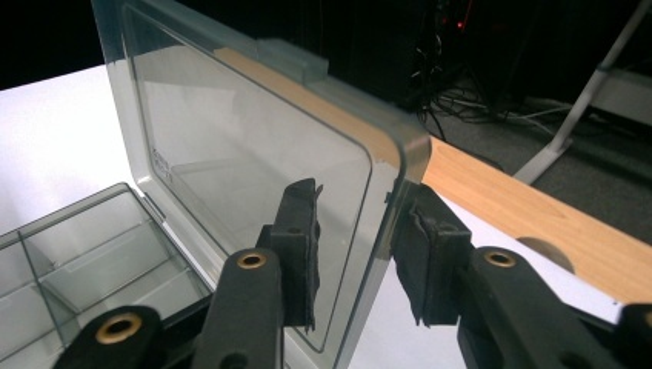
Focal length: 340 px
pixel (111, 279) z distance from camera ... 211 millimetres
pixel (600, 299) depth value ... 224 millimetres
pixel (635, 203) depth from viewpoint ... 1226 millimetres
